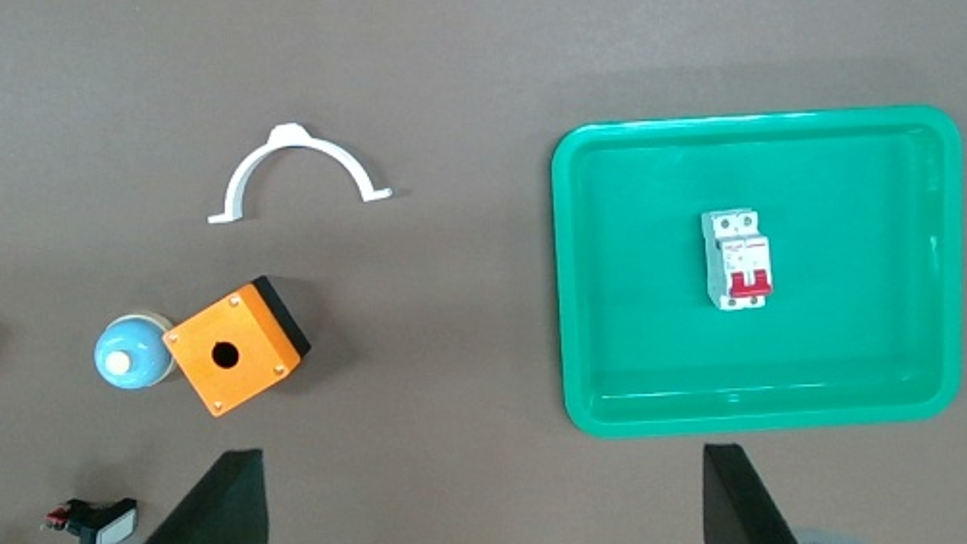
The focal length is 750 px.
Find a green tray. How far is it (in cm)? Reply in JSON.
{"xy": [850, 341], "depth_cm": 64.0}
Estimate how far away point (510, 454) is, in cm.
65.4
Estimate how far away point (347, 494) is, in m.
0.658
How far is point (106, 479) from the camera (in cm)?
65.7
